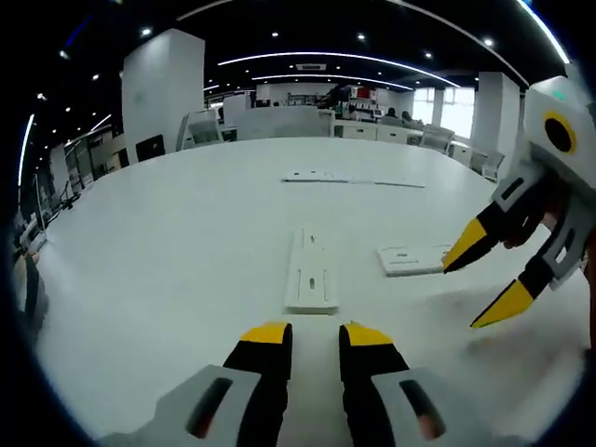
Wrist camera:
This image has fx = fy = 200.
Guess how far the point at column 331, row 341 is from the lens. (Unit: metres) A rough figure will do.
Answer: 0.12 metres
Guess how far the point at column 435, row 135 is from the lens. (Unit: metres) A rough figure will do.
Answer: 1.84 metres
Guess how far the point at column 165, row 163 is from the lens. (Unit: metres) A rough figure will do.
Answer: 0.62 metres
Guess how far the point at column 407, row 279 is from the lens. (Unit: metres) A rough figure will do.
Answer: 0.16 metres
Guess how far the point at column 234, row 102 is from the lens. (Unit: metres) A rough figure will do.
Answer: 1.74 metres
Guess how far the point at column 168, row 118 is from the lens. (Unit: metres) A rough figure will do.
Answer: 1.65 metres
